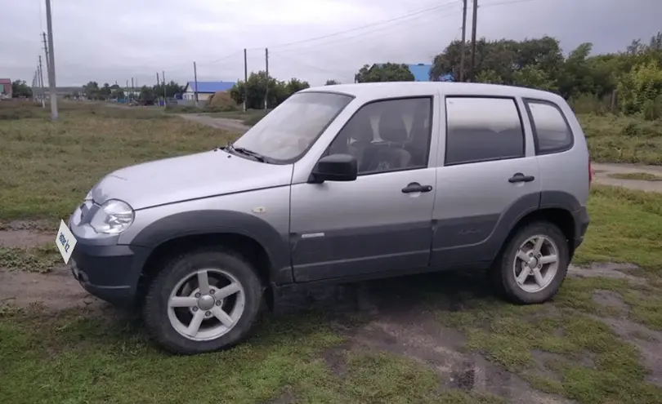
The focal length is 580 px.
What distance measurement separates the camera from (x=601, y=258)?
249 inches

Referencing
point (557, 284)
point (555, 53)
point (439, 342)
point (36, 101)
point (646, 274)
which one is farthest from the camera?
point (36, 101)

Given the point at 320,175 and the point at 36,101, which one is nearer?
the point at 320,175

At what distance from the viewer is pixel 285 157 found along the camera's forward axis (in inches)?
159

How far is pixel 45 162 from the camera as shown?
490 inches

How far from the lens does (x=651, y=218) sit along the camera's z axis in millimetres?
8312

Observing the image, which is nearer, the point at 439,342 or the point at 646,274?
the point at 439,342

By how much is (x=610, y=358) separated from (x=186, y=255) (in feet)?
9.43

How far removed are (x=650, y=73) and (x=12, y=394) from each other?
30.5 meters

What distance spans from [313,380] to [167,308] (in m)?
1.01

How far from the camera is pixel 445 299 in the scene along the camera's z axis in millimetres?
4941

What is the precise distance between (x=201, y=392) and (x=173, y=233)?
0.94 meters

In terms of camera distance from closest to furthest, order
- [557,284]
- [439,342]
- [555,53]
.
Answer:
[439,342] < [557,284] < [555,53]

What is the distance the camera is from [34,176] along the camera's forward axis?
33.6ft

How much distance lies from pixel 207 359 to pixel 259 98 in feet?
204

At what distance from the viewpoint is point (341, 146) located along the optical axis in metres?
4.04

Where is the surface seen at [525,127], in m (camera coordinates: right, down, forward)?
(1.57, -0.60, 4.71)

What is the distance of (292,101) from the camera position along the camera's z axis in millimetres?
4840

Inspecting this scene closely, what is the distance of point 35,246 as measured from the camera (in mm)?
5918

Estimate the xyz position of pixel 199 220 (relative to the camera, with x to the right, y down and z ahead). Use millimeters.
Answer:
(-803, 114, 3555)

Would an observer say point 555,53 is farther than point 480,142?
Yes

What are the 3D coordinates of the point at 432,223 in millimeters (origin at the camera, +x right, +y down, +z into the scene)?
(743, 155, 4266)

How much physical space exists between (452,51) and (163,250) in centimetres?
5103
